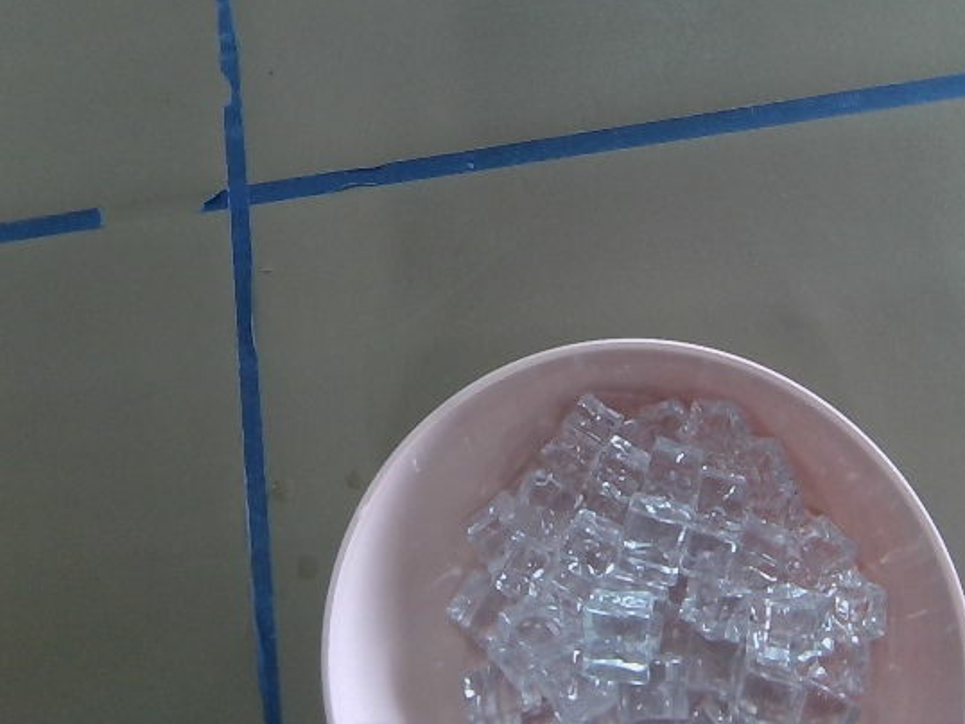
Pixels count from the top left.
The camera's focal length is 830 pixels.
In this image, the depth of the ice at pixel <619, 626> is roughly 306 mm.
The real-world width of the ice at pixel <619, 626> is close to 28 mm.
